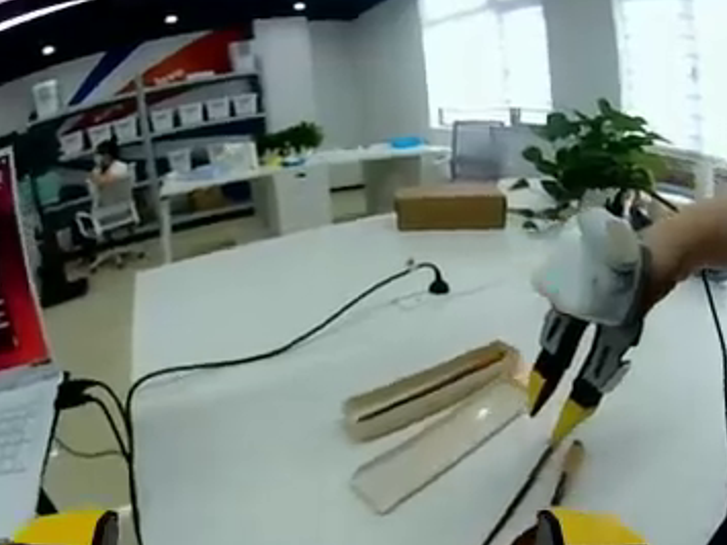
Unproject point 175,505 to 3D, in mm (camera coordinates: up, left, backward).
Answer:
(-225, 185, -352)

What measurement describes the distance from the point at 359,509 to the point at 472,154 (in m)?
3.163

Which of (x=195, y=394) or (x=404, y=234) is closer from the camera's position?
(x=195, y=394)

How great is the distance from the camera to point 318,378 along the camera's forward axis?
1.820 ft

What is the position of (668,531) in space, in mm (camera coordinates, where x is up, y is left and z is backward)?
(-219, -278, -262)

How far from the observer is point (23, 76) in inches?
157.03

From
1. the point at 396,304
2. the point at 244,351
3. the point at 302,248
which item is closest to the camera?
the point at 244,351

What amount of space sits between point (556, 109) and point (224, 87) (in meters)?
4.010

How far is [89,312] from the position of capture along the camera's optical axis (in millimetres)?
2947

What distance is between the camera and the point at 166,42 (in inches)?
184.72

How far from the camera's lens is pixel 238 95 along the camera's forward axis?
16.780 ft

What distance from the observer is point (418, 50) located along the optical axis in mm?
4339

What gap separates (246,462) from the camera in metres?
0.411

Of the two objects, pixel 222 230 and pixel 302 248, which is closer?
pixel 302 248

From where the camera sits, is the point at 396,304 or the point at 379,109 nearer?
the point at 396,304

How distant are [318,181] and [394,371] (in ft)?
8.884

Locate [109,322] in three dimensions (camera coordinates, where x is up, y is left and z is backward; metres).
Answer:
(-0.324, 1.824, -2.723)

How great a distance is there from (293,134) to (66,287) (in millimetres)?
2511

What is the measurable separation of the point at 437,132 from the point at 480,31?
4.066 ft

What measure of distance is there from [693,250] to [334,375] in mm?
443

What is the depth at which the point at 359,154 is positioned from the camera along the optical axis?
3472 mm

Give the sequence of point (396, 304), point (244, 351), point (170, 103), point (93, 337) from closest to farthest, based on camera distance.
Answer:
point (244, 351)
point (396, 304)
point (93, 337)
point (170, 103)

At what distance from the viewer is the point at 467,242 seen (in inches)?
41.36
